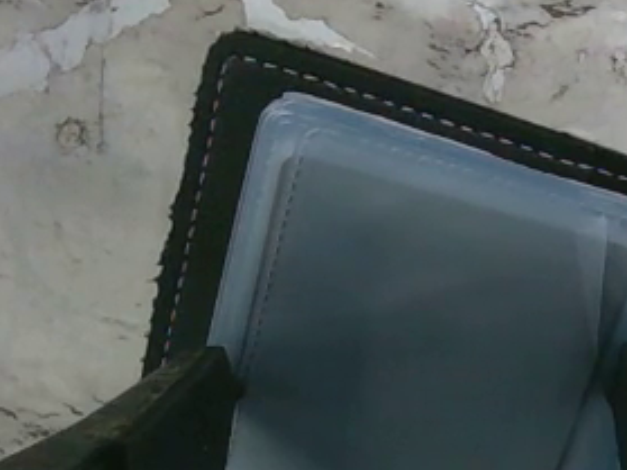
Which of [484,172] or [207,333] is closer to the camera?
[484,172]

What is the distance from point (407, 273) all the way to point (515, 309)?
1.7 cm

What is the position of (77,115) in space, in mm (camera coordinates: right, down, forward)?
(-36, -19, 161)

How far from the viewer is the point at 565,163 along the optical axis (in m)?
0.140

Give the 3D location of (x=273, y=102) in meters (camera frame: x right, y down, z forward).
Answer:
(-0.005, -0.020, 0.149)

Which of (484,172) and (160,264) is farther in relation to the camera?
(160,264)

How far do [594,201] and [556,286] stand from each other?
0.014m

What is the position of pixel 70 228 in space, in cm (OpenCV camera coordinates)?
(-3.9, -0.1, 16.9)

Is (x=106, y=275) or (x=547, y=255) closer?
(x=547, y=255)

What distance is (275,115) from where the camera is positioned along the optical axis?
0.148 m

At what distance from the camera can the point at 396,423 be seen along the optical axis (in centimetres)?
15.8

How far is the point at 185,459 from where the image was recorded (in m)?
0.125

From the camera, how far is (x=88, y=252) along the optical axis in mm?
169

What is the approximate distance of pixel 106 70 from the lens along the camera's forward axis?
0.513 ft

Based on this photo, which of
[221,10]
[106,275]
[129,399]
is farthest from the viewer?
[106,275]

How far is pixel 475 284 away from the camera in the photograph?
0.146m

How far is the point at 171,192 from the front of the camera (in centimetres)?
16.1

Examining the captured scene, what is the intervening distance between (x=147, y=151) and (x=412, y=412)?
0.059m

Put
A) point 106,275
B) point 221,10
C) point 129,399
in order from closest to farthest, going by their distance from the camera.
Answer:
point 129,399 < point 221,10 < point 106,275

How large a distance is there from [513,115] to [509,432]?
0.168 feet

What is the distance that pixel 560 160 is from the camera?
5.50 inches
